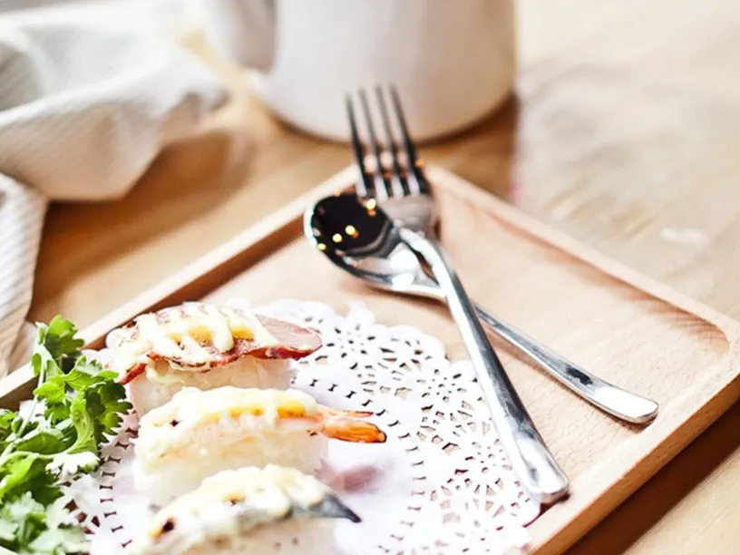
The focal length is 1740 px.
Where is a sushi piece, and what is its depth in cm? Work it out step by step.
Position in the image: (237, 435)
Edge pixels: (135, 452), (370, 414)
Size in pixels = sqrt((370 - 135)**2 + (452 - 414)**2) = 238 px
Actual size ~ 7.6 cm
Depth = focal length * actual size / size in pixels = 1740 * 7.6 / 238 = 55.6 cm
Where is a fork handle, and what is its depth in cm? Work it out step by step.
Position in the image: (495, 382)
Edge pixels: (413, 229), (552, 502)
Size in pixels = sqrt((552 - 413)**2 + (502 - 229)**2) = 306 px
Actual size ~ 10.4 cm
Depth = focal length * actual size / size in pixels = 1740 * 10.4 / 306 = 59.1 cm
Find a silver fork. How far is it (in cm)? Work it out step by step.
Position in the image: (423, 239)
Edge pixels: (362, 91), (554, 501)
Size in pixels = sqrt((554 - 362)**2 + (501 - 91)**2) = 453 px
Actual size ~ 16.9 cm
Depth = focal length * actual size / size in pixels = 1740 * 16.9 / 453 = 64.9 cm
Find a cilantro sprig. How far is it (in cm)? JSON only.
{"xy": [30, 474], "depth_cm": 56.6}
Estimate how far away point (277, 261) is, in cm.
68.6
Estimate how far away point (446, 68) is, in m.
0.738
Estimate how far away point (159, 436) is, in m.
0.557
